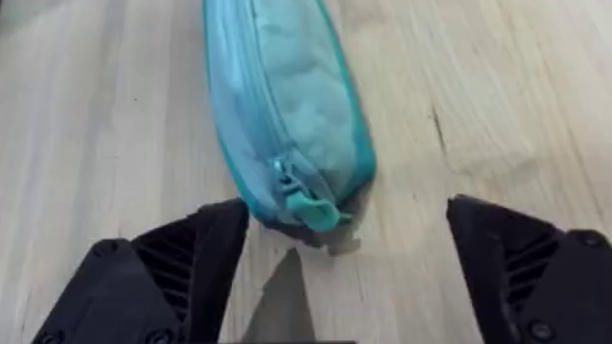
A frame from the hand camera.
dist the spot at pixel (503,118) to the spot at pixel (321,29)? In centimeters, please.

About 11.4 cm.

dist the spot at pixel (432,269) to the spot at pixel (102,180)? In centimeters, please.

About 23.2 cm.

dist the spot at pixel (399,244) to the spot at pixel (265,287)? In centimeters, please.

About 7.6 cm.

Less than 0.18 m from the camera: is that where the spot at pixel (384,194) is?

No.

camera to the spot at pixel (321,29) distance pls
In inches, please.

About 10.1 in.

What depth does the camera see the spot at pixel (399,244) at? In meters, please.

About 0.232 m.

